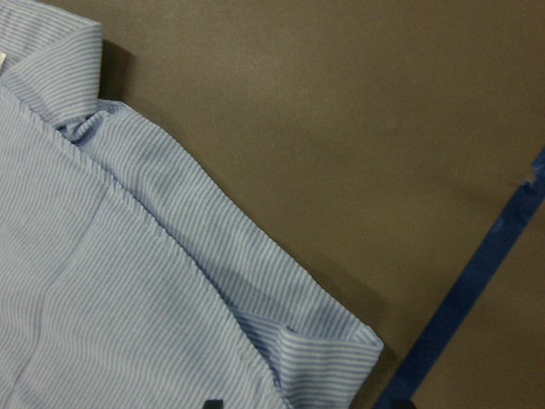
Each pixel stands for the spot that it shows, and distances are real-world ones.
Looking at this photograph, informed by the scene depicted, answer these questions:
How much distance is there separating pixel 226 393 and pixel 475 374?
0.341ft

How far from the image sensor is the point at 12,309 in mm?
219

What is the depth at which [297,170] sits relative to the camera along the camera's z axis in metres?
0.185

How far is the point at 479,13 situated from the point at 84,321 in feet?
0.768

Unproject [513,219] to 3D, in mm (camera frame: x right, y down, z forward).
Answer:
(96, 6, 156)

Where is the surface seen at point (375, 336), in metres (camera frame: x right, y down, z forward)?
(0.043, 0.057, 0.167)

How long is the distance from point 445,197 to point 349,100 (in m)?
0.060

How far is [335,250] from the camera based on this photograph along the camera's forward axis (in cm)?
17.7

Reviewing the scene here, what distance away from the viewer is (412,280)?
0.545 feet

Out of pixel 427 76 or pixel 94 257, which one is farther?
pixel 94 257

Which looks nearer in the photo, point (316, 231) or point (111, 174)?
point (316, 231)

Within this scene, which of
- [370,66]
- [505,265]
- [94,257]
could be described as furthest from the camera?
[94,257]

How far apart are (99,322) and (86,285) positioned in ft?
0.067

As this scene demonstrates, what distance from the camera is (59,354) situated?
0.208m

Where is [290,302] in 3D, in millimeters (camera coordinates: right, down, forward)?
(8, 45, 180)

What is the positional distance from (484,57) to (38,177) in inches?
9.01

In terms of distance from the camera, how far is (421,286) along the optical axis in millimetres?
165

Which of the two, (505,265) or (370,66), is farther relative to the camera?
(370,66)

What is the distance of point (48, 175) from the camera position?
21.5 centimetres

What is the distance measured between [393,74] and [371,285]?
0.306 feet

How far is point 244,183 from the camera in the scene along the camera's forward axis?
7.62 inches

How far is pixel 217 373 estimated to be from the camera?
0.580ft

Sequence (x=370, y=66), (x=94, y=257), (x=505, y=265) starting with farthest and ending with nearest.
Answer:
1. (x=94, y=257)
2. (x=370, y=66)
3. (x=505, y=265)
